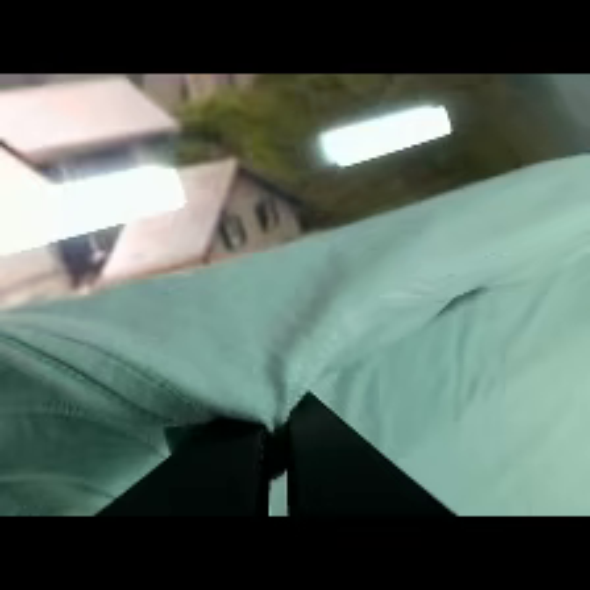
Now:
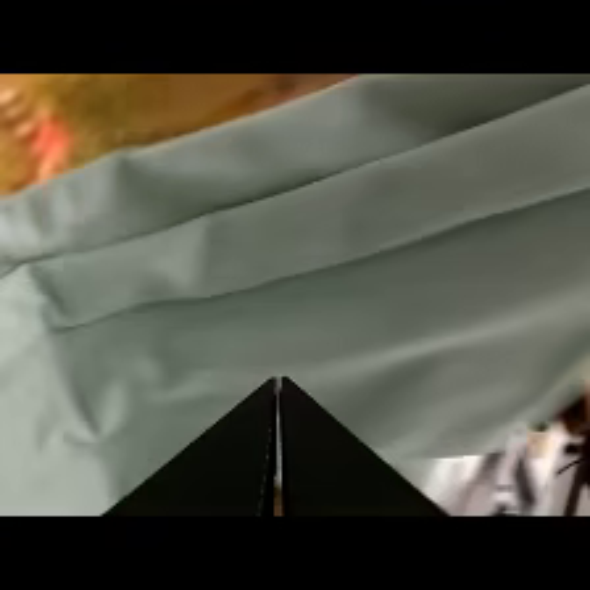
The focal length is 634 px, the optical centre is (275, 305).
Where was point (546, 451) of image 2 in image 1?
out of view
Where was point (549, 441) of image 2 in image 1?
out of view
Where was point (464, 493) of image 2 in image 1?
out of view
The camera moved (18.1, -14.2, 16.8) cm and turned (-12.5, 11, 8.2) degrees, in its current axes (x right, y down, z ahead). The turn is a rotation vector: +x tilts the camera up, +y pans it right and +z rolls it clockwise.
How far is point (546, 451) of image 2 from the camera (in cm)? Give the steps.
Match in image 1: out of view, so can't triangulate
Depth by eye ≈ 78.9 cm
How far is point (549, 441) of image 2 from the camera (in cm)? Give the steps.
Match in image 1: out of view, so can't triangulate
Depth by eye ≈ 78.8 cm
